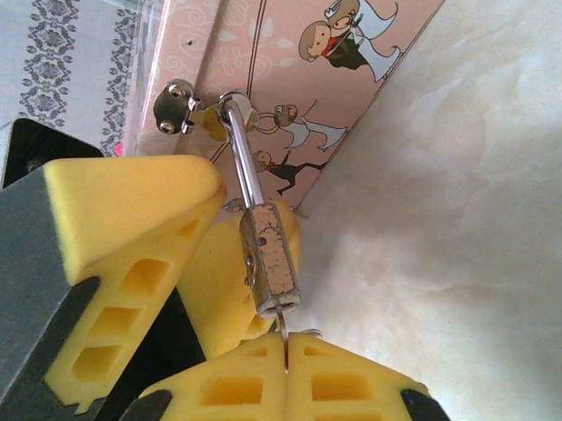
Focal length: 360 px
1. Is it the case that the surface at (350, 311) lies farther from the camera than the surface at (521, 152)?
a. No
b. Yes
b
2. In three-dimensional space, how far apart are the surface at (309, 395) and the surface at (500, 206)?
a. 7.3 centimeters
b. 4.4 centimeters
a
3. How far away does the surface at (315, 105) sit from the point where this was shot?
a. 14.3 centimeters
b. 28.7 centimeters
a
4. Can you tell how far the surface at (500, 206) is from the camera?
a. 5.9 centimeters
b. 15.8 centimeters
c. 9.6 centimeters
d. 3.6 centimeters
c
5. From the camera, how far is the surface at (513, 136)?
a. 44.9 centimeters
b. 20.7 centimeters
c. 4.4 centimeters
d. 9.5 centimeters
d
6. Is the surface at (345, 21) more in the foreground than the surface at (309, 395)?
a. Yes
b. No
b
